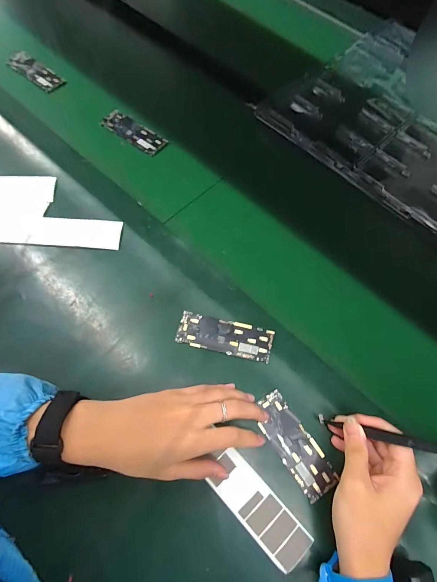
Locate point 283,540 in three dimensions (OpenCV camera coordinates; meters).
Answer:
(0.071, 0.271, 0.274)

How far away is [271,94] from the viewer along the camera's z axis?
60.3cm

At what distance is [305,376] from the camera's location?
355mm

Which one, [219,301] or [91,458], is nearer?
[91,458]

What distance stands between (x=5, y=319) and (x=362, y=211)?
705 mm

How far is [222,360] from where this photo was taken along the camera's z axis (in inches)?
14.49

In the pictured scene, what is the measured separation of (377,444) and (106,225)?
0.458 meters

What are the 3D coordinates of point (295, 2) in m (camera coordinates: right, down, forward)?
(0.171, -0.605, 0.745)

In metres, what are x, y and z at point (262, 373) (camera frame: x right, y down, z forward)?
(0.057, 0.109, 0.359)

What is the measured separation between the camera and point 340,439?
312mm

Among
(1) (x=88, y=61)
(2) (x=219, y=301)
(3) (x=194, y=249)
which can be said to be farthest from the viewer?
(1) (x=88, y=61)

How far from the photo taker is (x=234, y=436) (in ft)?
0.893

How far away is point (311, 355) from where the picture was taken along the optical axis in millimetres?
369

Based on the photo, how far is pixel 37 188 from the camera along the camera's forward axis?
0.496 m

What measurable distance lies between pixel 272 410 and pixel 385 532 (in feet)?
0.506

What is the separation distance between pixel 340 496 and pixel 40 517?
0.995ft

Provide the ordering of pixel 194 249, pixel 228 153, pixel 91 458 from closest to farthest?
pixel 91 458
pixel 194 249
pixel 228 153

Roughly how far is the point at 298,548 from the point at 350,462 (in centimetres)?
11.4

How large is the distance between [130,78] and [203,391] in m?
0.766

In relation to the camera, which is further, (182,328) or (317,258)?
(317,258)

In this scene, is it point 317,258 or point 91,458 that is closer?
point 91,458

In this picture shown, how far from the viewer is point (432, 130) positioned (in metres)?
0.564

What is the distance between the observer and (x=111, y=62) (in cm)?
78.0
